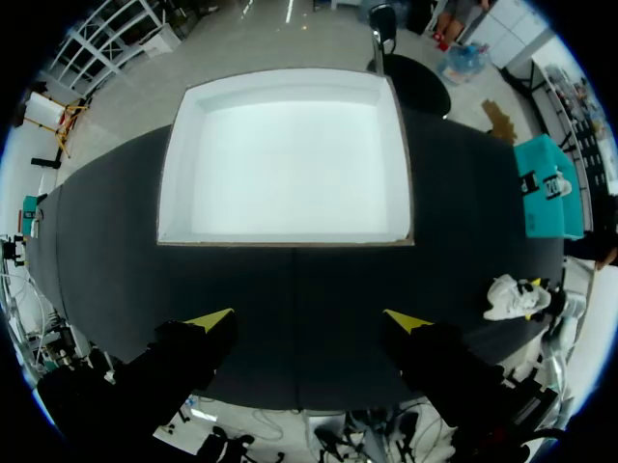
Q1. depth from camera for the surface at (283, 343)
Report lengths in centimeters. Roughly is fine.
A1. ~35cm

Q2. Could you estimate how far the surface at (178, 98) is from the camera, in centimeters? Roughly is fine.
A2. ~112cm

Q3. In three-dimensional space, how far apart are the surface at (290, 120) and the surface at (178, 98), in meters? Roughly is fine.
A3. ~1.57m

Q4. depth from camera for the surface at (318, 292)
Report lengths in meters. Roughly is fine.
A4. ~0.35m

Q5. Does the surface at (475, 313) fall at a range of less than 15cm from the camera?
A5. Nope

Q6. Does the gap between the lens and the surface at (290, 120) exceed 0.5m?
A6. Nope

